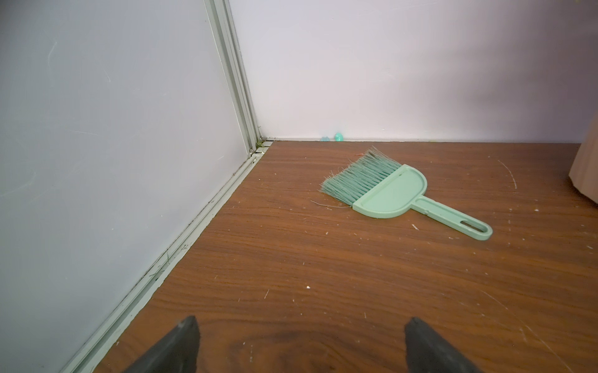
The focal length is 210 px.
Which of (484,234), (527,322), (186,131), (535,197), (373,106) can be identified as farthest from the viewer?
(373,106)

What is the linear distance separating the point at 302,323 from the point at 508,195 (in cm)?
29.5

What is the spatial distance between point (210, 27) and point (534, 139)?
0.58 metres

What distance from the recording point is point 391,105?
39.8 cm

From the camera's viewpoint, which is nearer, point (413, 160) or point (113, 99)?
point (113, 99)

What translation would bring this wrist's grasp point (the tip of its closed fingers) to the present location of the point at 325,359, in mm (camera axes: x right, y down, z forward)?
(21, 65, 65)

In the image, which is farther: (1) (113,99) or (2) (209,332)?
(1) (113,99)

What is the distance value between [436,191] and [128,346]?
14.85 inches

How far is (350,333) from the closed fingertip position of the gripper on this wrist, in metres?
0.10

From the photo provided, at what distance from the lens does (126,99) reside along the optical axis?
9.92 inches

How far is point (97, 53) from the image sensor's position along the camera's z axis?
224 mm

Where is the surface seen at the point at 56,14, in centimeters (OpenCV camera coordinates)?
(-22.1, -15.8, 19.2)

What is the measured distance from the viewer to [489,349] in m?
0.15

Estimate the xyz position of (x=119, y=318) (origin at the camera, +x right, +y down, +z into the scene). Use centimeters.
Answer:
(-20.2, 12.6, 23.5)

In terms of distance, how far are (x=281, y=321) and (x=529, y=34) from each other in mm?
478

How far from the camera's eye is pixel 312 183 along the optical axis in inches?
13.22

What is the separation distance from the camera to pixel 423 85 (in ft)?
1.20

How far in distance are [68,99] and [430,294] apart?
382 millimetres

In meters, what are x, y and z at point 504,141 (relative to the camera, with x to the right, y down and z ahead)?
(0.366, -0.095, 0.373)

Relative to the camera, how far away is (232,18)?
1.276ft

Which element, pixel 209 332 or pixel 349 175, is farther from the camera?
pixel 349 175

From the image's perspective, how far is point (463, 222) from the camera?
240mm

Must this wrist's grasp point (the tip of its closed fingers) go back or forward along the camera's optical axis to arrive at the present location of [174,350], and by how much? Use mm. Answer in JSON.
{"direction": "back", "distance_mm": 21}

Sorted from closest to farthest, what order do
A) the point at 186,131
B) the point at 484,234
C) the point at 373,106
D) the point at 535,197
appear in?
the point at 484,234
the point at 535,197
the point at 186,131
the point at 373,106

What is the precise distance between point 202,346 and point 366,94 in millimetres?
431

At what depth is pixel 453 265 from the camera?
204mm

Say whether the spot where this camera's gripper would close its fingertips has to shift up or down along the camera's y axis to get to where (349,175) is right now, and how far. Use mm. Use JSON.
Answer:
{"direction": "up", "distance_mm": 82}
